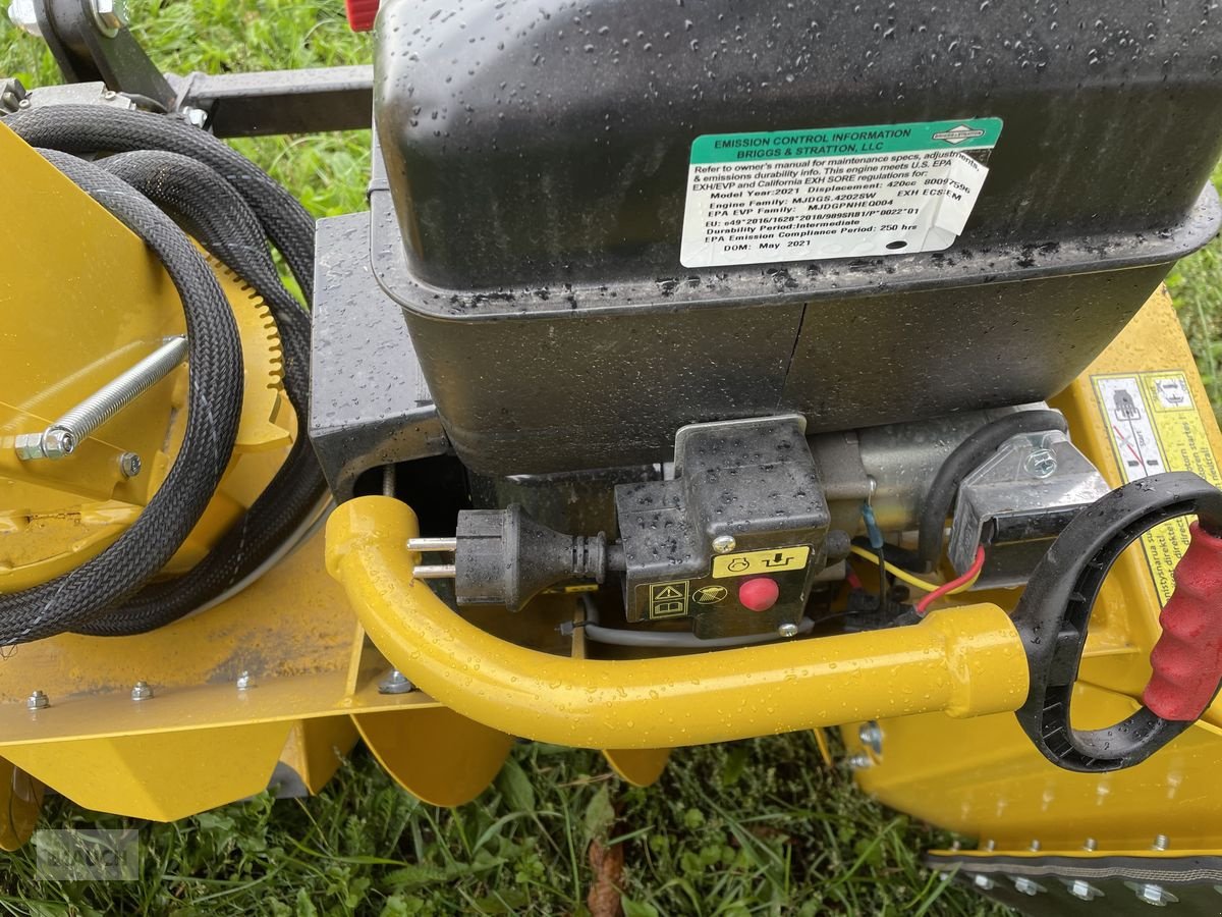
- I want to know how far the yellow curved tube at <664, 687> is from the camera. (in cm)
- About 49 centimetres
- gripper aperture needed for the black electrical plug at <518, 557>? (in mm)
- About 40 millimetres
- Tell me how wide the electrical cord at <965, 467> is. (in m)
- About 0.01 metres
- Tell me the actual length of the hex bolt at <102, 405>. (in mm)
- About 78 millimetres
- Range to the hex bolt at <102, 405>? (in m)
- About 0.52 metres
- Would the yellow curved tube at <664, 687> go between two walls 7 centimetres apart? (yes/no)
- Yes
